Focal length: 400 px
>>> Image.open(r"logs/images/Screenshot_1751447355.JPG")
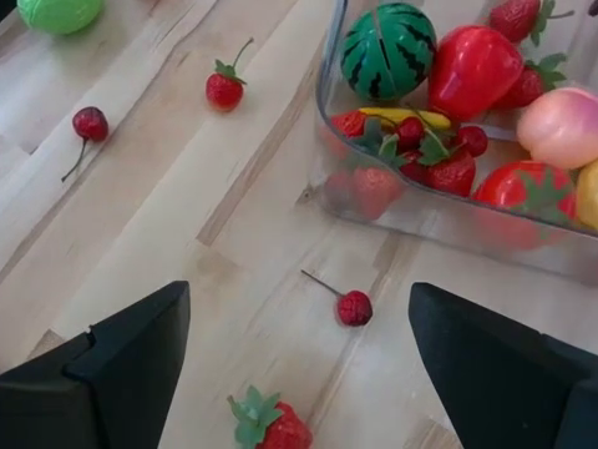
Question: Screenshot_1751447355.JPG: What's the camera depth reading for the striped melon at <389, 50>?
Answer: 26.0cm.

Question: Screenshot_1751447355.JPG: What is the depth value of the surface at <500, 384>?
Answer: 7.5cm.

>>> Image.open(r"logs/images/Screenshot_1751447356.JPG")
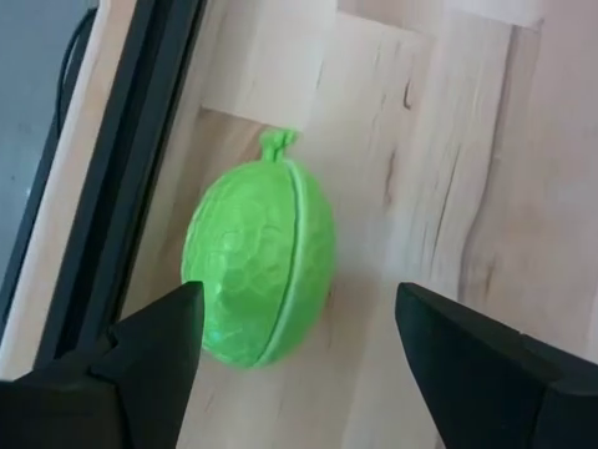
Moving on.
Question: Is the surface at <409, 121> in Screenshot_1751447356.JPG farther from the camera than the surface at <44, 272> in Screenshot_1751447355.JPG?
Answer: Nope.

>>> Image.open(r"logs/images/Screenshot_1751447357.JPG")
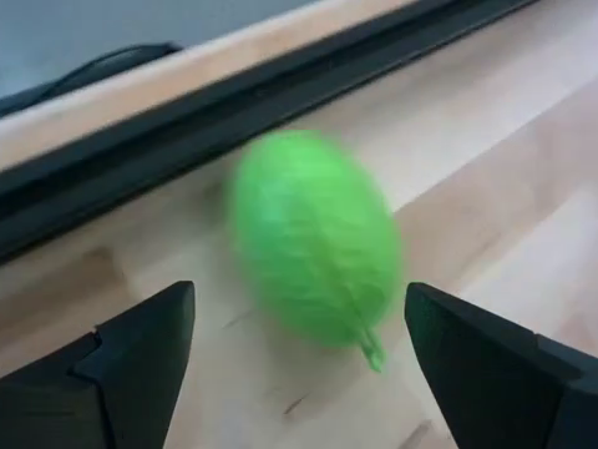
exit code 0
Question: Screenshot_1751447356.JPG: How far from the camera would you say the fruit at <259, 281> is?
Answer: 11.6cm.

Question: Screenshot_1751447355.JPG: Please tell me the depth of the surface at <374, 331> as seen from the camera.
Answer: 25.9cm.

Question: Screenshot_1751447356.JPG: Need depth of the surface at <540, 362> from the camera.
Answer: 6.7cm.

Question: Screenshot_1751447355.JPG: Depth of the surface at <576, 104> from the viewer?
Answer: 27.3cm.

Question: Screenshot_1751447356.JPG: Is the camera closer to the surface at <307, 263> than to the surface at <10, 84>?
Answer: Yep.

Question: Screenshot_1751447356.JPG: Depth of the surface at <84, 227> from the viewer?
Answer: 13.9cm.

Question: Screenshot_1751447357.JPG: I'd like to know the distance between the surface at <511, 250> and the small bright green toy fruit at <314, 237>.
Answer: 12.7cm.

